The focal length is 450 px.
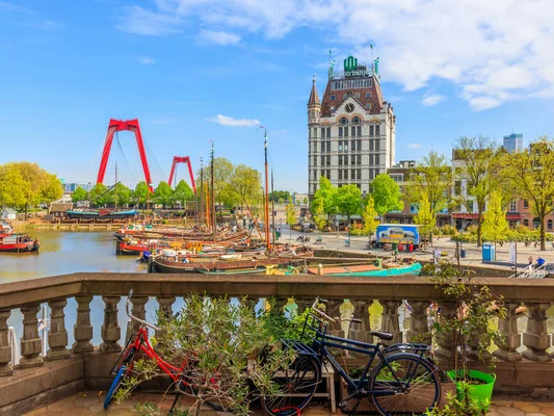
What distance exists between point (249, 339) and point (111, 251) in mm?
51727

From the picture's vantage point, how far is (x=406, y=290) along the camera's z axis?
174 inches

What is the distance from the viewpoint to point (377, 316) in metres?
20.9

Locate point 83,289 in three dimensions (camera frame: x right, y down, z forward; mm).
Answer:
(-1961, 828, 4468)

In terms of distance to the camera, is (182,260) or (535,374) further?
(182,260)

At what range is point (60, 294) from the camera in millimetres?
4264

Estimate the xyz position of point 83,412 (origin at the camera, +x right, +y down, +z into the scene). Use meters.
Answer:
(-1.73, 1.83, 3.95)

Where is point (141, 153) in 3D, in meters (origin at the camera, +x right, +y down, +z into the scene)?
(-23.32, -9.40, 76.29)

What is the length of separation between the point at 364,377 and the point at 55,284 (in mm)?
2992

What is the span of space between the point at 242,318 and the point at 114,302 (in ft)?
5.54

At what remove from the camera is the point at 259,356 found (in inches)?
144

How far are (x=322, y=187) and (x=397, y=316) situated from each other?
66.9 m

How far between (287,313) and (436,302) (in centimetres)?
147

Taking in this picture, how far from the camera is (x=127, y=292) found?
443 centimetres

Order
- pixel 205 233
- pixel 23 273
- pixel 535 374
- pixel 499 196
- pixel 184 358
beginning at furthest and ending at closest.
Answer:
pixel 205 233, pixel 499 196, pixel 23 273, pixel 535 374, pixel 184 358

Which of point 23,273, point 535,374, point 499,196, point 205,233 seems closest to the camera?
point 535,374

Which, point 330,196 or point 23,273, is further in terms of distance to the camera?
point 330,196

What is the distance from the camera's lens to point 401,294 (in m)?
4.42

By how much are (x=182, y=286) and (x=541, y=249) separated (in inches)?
1671

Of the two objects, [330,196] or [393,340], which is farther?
[330,196]

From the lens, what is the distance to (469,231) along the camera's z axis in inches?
2187

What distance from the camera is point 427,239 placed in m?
47.6

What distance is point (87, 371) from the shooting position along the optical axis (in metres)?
4.40
